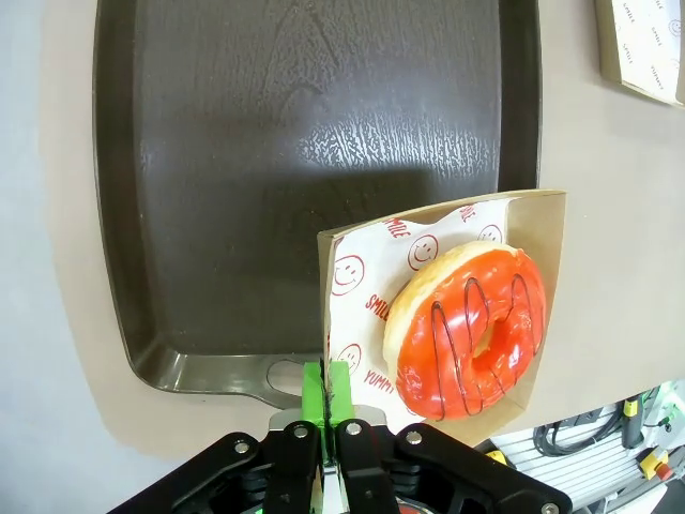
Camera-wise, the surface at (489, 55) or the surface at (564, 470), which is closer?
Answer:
the surface at (489, 55)
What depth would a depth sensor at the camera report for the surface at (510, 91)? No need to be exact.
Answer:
23cm
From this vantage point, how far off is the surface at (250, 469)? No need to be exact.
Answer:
9cm
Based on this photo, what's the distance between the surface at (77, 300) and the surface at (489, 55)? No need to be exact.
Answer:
35cm
